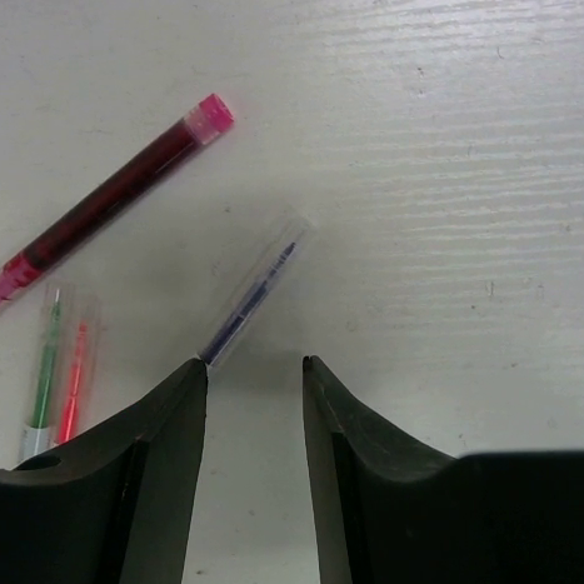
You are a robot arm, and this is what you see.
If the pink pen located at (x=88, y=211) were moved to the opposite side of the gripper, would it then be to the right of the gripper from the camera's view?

Yes

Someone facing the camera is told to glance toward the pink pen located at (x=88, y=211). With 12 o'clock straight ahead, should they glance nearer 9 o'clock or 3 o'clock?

3 o'clock

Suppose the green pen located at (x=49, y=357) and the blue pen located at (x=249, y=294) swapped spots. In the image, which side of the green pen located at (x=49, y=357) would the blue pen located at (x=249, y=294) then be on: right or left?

Left

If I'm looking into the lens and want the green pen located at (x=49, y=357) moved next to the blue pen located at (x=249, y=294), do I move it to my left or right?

Left

